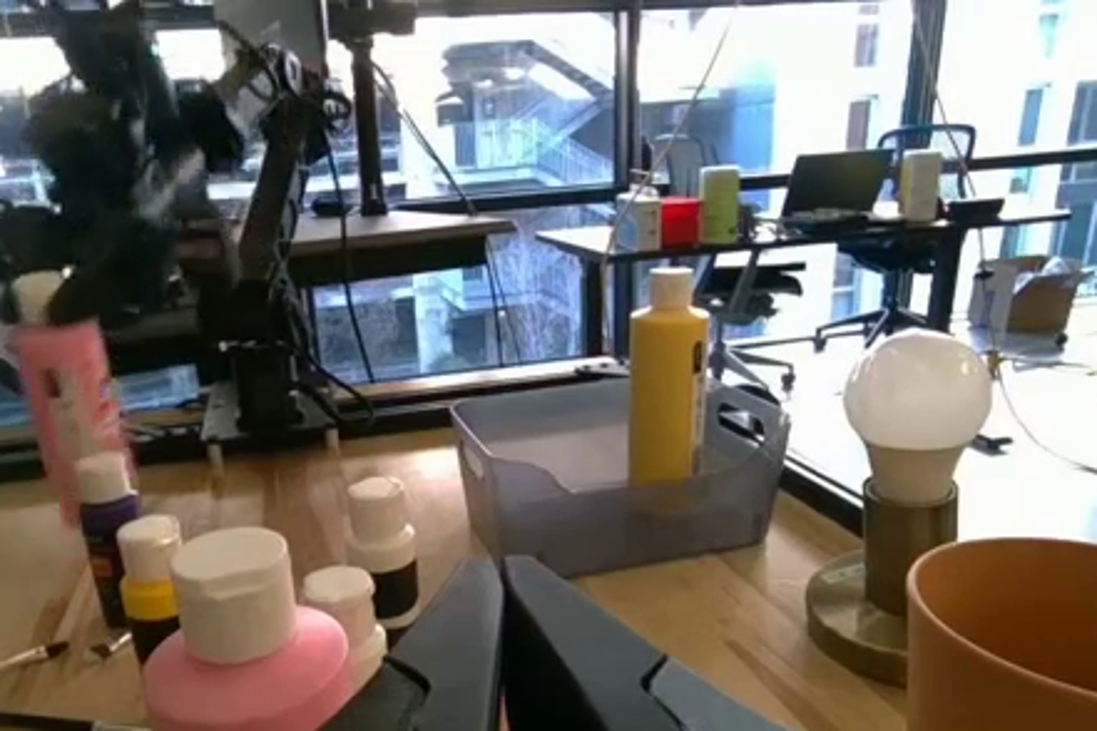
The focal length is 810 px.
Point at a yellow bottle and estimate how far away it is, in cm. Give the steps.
Pixel: (670, 331)
Opposite edges: (669, 269), (669, 481)
Size in pixels = 481 - 269 = 212 px
Real size ~ 13.0 cm
Depth = focal length * real size / size in pixels = 810 * 13.0 / 212 = 49.7 cm
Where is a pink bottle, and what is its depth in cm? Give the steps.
Pixel: (245, 675)
Opposite edges: (160, 645), (347, 645)
Size in pixels = 347 - 160 = 187 px
Real size ~ 4.5 cm
Depth = focal length * real size / size in pixels = 810 * 4.5 / 187 = 19.5 cm
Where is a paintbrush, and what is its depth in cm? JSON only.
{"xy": [38, 655], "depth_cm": 44.6}
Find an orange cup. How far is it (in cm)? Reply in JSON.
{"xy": [1060, 625], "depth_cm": 24.7}
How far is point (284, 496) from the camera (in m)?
0.648
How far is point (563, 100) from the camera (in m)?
3.436
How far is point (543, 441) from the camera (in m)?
0.634
